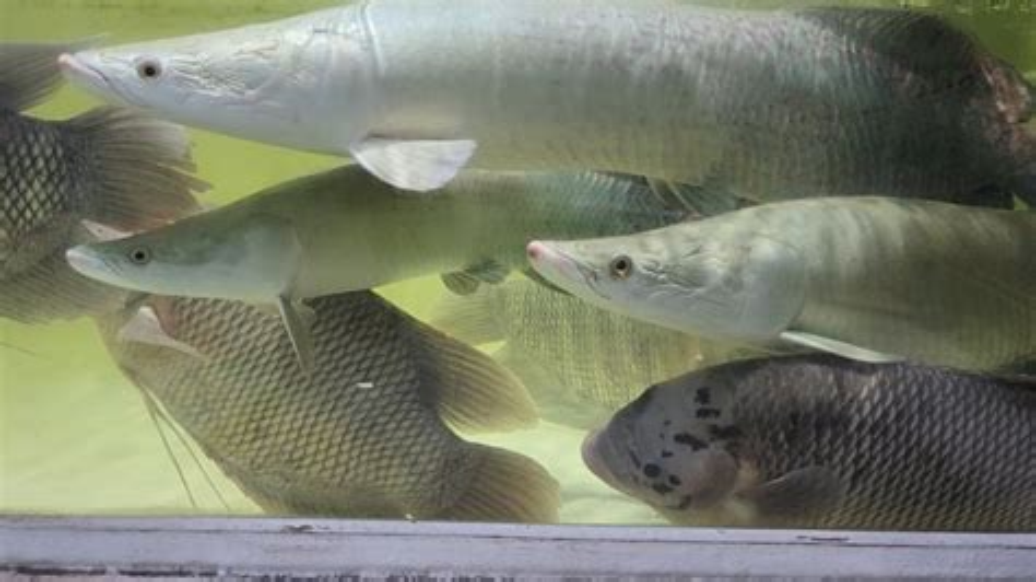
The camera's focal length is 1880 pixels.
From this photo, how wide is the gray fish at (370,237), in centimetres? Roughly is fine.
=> approx. 12 centimetres
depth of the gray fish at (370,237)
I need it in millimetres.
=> approx. 1901 millimetres
